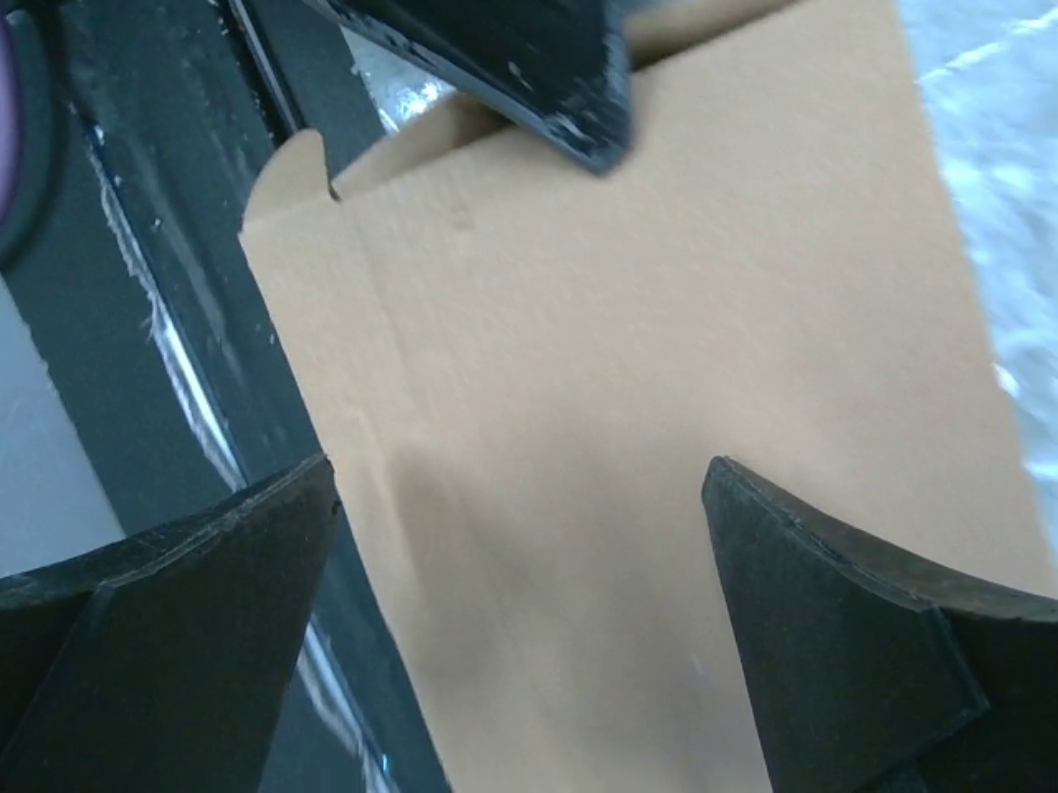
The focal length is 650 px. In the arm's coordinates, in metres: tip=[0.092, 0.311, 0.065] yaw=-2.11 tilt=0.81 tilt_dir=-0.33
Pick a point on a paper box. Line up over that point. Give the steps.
Paper box: pixel (531, 342)
Where the gripper would land: (532, 462)
Error right in the image ≈ 0.000 m
Error up in the image ≈ 0.031 m
Image right, in the arm's axes = (cos(yaw), sin(yaw)) = (cos(-2.11), sin(-2.11)) = (-0.513, -0.858)
Image up, in the arm's axes = (-sin(yaw), cos(yaw)) = (0.858, -0.513)
Move = error right · image right + error up · image up = 0.000 · (-0.513, -0.858) + 0.031 · (0.858, -0.513) = (0.027, -0.016) m
New position = tip + move = (0.092, 0.311) + (0.027, -0.016) = (0.119, 0.295) m
Length of the move = √(0.027² + (-0.016)²) = 0.031 m
Lined up to begin with (within 0.02 m)? 0.031 ≥ 0.02, so no
